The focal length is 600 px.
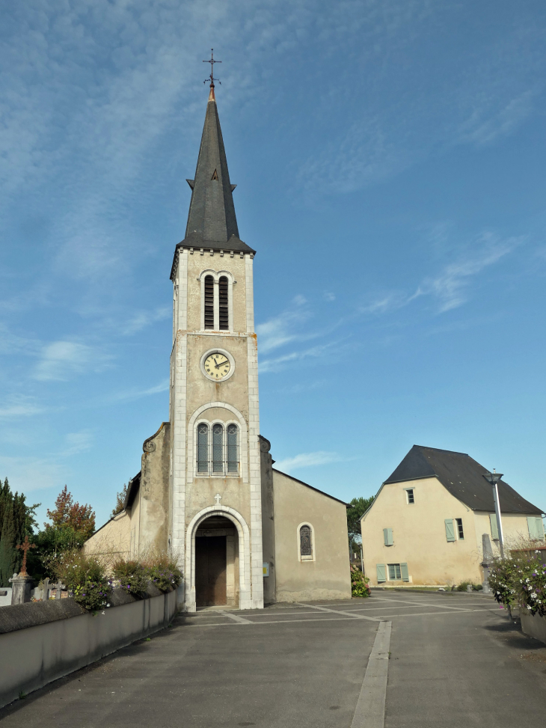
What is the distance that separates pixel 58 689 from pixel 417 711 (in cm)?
474

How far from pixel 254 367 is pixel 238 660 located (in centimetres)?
1619

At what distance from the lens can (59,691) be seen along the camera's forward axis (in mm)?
8023

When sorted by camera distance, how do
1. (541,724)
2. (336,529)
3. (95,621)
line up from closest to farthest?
1. (541,724)
2. (95,621)
3. (336,529)

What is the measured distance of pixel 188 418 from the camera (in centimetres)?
2467

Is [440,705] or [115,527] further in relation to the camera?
[115,527]

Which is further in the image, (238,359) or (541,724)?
(238,359)

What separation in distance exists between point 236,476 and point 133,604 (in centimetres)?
1145

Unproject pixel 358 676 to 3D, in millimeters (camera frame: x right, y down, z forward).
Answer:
(1279, 4670, 8992)

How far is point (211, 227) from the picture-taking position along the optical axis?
28562 mm

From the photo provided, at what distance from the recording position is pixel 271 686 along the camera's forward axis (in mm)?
8461

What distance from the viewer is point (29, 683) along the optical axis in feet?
25.6

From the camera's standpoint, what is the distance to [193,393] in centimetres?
2511

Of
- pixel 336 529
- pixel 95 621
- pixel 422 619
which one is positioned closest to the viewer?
pixel 95 621

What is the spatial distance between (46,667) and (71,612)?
110cm

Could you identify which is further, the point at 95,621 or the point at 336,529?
the point at 336,529

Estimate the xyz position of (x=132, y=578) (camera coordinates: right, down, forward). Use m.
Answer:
(-3.09, 4.70, 13.19)

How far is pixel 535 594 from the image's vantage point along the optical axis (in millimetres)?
9641

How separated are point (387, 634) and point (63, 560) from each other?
776cm

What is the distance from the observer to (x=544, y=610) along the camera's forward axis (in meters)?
9.67

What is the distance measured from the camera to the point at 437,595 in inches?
1177

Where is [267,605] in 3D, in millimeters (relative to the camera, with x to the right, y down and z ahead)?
(-227, 9757, 24312)

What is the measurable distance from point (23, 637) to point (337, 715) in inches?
158
